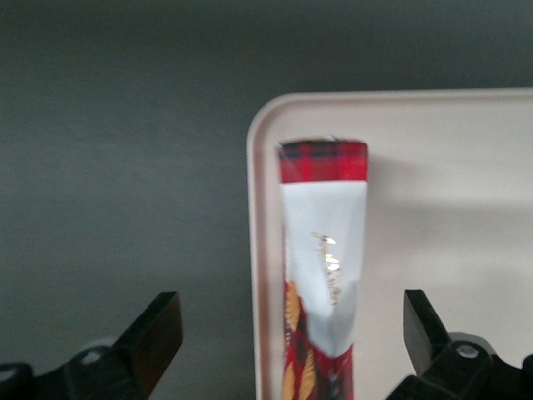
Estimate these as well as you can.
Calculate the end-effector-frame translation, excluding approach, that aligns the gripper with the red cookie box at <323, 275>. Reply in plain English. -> Move 1.5 centimeters right and 0.6 centimeters up.
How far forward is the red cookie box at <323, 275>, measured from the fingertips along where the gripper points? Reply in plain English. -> Roughly 0.6 centimeters.
